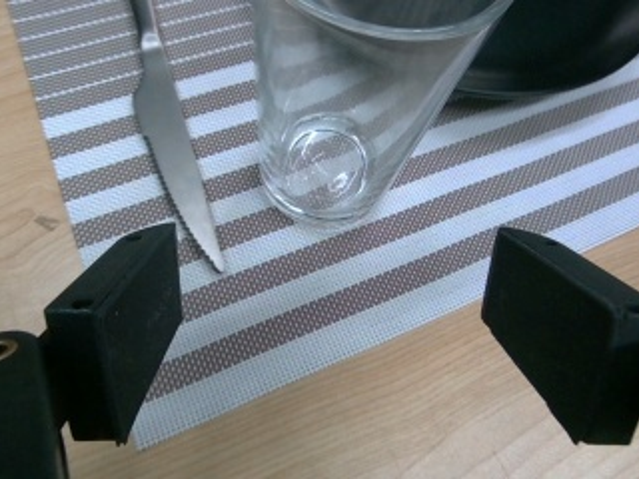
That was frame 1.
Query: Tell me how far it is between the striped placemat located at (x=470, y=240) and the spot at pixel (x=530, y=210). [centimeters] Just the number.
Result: 3
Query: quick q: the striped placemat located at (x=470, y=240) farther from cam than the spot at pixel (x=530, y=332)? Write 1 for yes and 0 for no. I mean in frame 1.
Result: 1
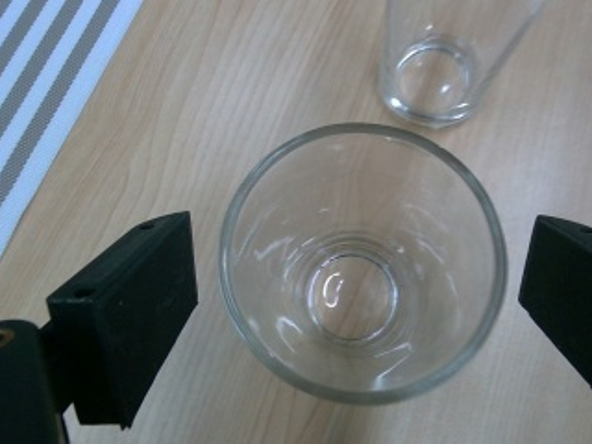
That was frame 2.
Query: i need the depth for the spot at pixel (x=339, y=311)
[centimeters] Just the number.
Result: 19
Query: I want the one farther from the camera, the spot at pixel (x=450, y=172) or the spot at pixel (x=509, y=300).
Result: spot at pixel (x=509, y=300)
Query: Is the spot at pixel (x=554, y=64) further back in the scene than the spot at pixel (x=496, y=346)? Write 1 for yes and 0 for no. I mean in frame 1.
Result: 1
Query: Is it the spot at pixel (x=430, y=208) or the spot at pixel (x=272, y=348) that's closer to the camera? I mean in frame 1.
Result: spot at pixel (x=272, y=348)
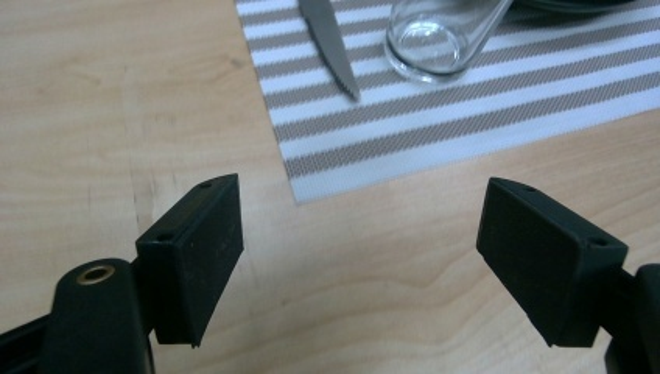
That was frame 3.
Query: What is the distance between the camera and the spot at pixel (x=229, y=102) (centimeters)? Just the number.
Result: 19
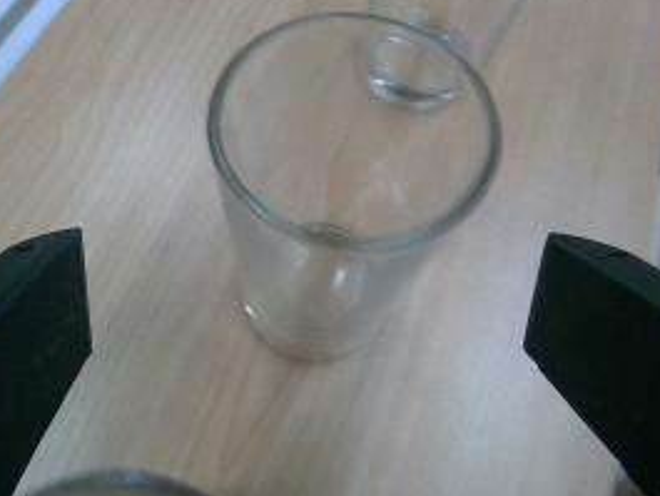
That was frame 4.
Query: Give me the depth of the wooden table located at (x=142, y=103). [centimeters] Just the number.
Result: 25
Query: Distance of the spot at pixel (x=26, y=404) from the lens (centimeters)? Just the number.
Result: 7
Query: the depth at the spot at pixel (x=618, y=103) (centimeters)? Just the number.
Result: 27
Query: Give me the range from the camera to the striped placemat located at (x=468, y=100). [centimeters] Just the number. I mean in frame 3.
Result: 21
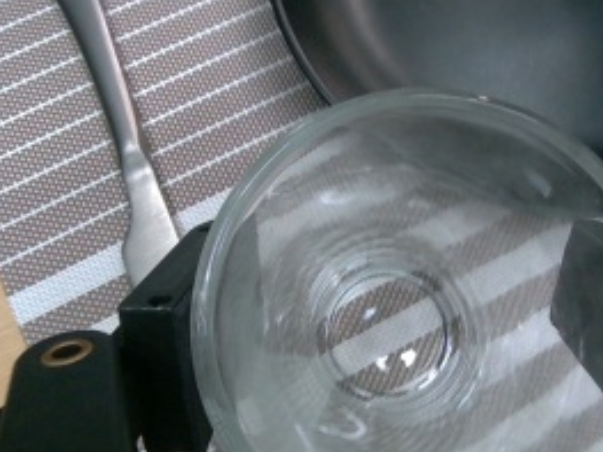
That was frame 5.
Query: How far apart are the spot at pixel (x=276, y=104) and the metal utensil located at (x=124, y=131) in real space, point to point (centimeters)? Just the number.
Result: 6
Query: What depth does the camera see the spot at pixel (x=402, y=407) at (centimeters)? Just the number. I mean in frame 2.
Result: 18
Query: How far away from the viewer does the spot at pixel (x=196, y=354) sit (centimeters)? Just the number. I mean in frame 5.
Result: 7
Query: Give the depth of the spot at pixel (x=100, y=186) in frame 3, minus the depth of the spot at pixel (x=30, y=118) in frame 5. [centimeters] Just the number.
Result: -3
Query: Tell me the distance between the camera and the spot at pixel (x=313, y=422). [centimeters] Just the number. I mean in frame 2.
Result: 18
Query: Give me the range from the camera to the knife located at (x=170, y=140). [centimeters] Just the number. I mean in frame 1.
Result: 19
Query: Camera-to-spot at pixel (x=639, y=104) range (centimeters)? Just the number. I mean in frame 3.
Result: 21
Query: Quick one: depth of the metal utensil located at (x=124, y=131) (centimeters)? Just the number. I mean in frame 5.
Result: 19
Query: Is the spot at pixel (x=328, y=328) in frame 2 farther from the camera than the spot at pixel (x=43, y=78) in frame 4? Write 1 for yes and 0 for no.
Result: 0
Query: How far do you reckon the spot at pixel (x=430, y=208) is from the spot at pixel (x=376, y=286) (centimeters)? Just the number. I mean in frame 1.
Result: 5
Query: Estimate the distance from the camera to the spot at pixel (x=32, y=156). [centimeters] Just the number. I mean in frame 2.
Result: 23
